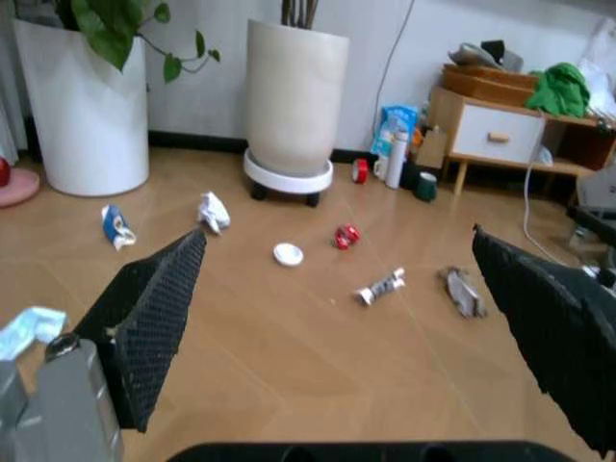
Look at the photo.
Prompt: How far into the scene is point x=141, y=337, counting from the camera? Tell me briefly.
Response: It's about 63 mm away.

